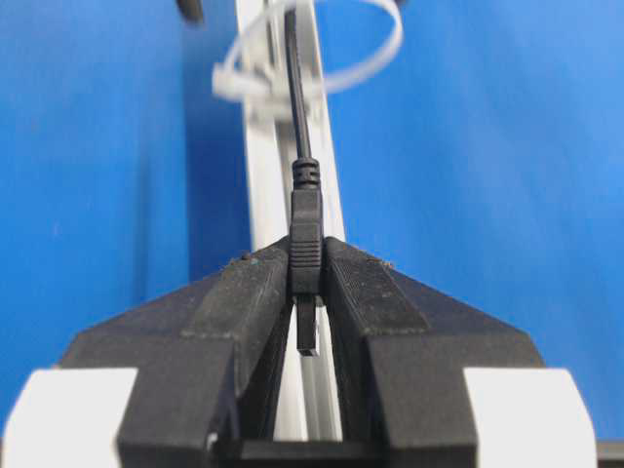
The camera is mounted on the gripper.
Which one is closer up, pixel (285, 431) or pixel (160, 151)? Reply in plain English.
Pixel (285, 431) is closest.
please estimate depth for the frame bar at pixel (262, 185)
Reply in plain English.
Looks like 192 millimeters.
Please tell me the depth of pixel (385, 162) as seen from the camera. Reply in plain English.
It's about 236 millimeters away.
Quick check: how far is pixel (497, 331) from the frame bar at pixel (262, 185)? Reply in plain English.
About 125 millimeters.
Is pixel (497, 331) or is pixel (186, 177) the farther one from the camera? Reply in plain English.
Pixel (186, 177) lies farther out.
